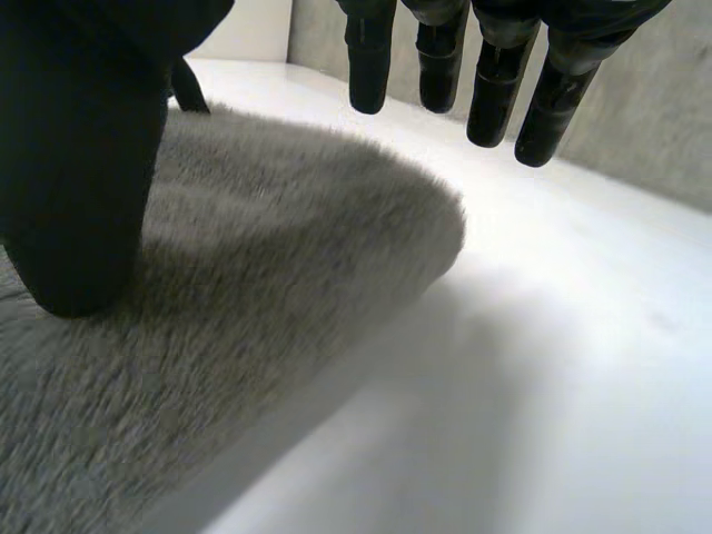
the surface at 395,28 depth beyond the surface at 580,204: 27cm
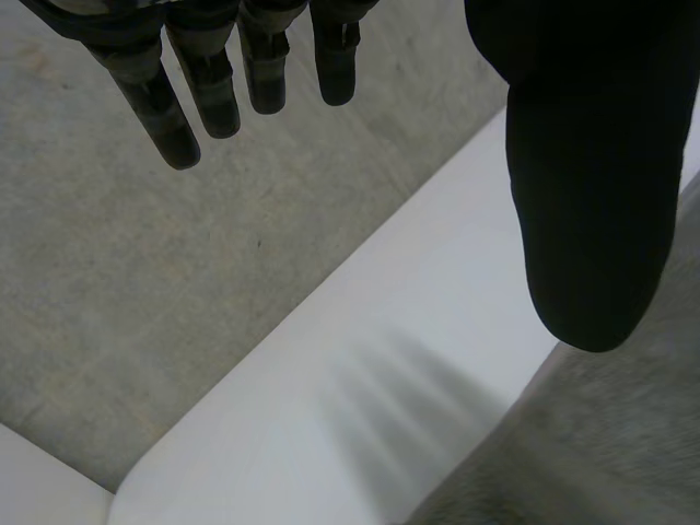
the surface at 413,38 depth beyond the surface at 113,101: 11cm
